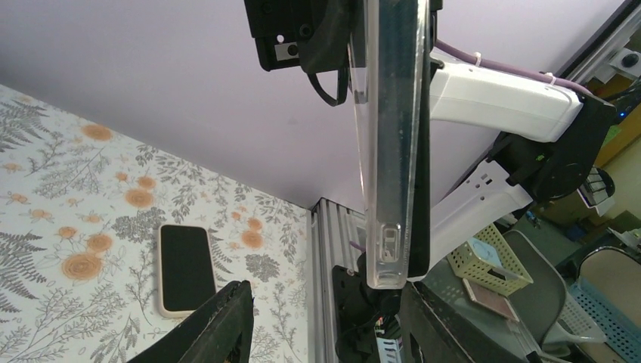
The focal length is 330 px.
[request] depth from camera for the spot at pixel (537,44)
Report lengths in cm.
[reply] That's 62.7 centimetres.
[request] depth from camera for the spot at pixel (309,349)
Report lengths in cm.
[reply] That's 47.6 centimetres.
[request] depth from camera for the spot at pixel (2,105)
Report lengths in cm.
[reply] That's 52.7 centimetres.
[request] depth from camera for the spot at pixel (192,160)
Report lengths in cm.
[reply] That's 72.9 centimetres.
[request] depth from camera for the spot at pixel (275,116)
Report lengths in cm.
[reply] That's 68.7 centimetres.
[request] depth from camera for the spot at pixel (360,229)
Report lengths in cm.
[reply] That's 78.6 centimetres.
